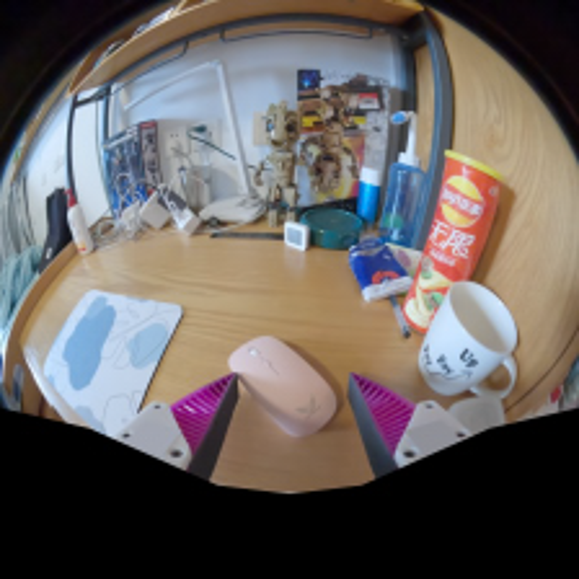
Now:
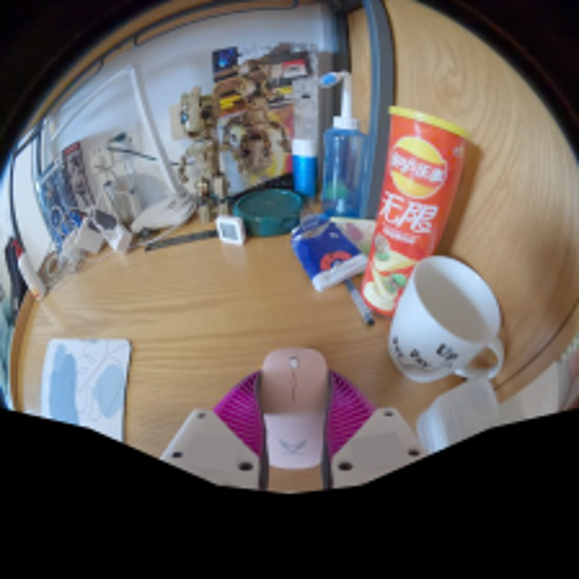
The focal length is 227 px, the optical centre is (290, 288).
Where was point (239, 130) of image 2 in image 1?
[315, 149]
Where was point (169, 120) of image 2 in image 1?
[252, 125]
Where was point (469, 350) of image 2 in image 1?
[488, 359]
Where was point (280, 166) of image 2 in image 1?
[347, 190]
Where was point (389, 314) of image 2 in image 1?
[423, 329]
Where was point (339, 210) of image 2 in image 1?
[394, 238]
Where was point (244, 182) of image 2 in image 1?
[313, 197]
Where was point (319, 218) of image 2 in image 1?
[376, 240]
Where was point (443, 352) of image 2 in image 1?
[465, 357]
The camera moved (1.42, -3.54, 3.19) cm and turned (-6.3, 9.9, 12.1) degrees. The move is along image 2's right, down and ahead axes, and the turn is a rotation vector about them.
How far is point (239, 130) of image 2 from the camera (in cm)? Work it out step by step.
In image 1: (315, 149)
Lens distortion: too large to triangulate
Depth by eye ≈ 34.1 cm
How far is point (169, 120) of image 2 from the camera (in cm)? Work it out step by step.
In image 1: (252, 125)
Lens distortion: too large to triangulate
Depth by eye ≈ 31.0 cm
